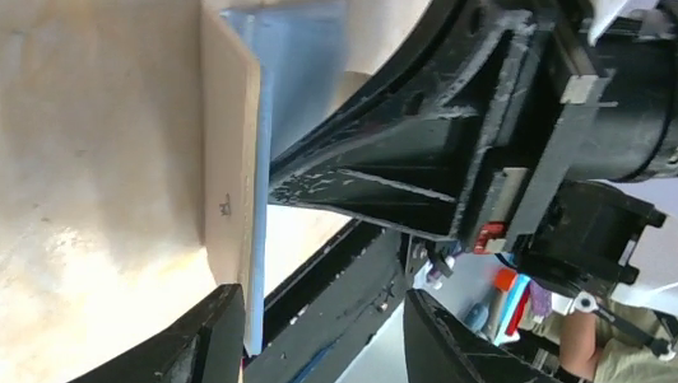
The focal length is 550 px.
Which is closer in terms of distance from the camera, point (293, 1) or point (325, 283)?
point (293, 1)

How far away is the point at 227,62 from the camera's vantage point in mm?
170

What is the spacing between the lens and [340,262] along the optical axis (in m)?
0.363

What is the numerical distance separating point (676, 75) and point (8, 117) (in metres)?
0.201

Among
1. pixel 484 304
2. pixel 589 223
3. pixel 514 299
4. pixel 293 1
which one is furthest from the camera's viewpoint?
pixel 514 299

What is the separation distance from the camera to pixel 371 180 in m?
0.218

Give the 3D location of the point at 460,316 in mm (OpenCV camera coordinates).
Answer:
(162, 168, 733)

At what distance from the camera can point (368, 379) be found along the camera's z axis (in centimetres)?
50.6

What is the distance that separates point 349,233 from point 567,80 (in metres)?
0.219

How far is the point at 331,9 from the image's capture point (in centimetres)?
24.3

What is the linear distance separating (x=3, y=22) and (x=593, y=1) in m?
0.154

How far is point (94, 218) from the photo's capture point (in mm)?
178

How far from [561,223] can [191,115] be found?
1.050ft

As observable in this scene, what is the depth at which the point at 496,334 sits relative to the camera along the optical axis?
2.899ft

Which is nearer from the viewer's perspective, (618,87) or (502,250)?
(618,87)

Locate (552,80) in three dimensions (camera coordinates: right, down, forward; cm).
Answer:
(6.1, -3.2, 16.3)

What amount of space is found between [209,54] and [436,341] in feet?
0.412

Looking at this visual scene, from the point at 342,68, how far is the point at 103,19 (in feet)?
0.431

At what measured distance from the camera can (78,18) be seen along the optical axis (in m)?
0.148

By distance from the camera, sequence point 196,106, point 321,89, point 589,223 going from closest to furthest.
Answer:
point 196,106
point 321,89
point 589,223

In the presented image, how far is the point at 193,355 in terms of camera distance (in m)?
0.093

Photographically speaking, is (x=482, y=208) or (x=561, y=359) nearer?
(x=482, y=208)

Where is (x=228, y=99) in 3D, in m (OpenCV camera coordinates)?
(-0.035, -0.029, 0.175)
